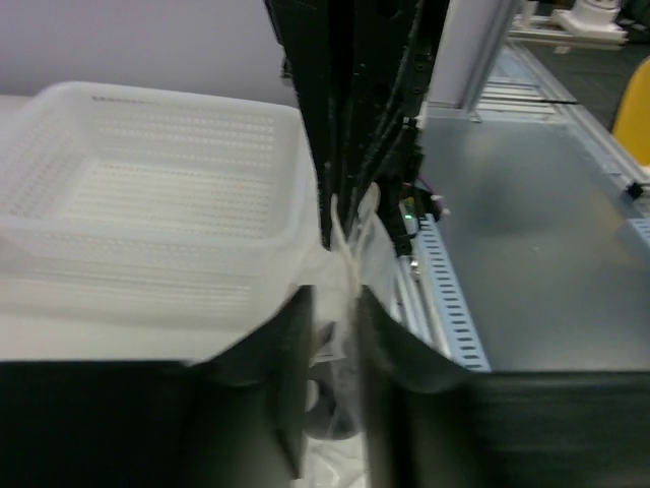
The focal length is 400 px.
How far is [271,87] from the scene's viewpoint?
29.73 inches

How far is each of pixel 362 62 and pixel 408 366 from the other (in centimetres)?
11.6

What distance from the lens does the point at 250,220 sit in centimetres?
54.6

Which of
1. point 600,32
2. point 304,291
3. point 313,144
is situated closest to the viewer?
point 304,291

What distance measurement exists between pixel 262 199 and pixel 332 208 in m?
0.402

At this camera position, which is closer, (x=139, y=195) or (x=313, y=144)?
(x=313, y=144)

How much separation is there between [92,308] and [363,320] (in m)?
0.423

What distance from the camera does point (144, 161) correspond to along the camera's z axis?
1.940ft

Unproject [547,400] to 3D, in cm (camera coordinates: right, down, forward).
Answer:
(1.8, 1.3, 3.2)

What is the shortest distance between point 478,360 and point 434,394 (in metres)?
0.453

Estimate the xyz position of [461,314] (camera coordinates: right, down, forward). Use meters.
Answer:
(0.161, 0.086, 0.485)

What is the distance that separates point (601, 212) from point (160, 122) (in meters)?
0.707

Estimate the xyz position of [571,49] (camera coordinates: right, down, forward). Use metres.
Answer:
(0.724, -0.586, 1.177)

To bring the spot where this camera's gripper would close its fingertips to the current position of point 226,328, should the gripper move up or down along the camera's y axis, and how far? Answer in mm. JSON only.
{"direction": "down", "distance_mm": 73}

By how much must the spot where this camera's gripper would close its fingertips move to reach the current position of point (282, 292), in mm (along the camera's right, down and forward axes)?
(-58, 38, 328)

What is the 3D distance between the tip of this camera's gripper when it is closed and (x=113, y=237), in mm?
304

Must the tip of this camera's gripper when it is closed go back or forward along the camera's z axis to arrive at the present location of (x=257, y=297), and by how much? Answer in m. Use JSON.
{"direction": "forward", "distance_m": 0.317}

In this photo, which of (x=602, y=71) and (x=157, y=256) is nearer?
(x=157, y=256)

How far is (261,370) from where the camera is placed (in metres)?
0.073

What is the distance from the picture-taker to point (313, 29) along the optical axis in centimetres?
14.1

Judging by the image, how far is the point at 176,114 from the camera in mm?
555

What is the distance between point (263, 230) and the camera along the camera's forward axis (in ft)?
1.757

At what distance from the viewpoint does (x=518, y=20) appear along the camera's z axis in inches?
46.06

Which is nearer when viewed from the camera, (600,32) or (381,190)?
(381,190)

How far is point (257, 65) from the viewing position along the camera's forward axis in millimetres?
720

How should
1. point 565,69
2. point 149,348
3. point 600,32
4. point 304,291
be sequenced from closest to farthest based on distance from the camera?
point 304,291
point 149,348
point 600,32
point 565,69

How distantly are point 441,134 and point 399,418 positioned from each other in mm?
764
